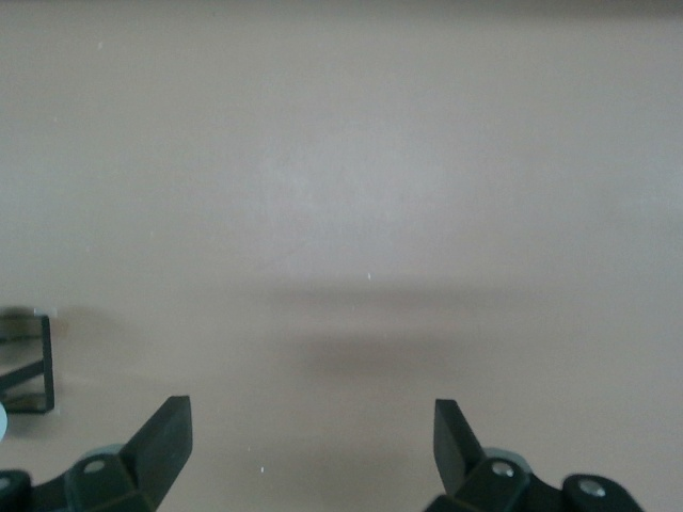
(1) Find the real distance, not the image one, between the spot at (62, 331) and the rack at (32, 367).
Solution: About 5.3 centimeters apart.
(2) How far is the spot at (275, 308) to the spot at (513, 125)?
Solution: Close to 38.2 centimeters.
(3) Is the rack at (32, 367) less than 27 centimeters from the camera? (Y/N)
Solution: N.
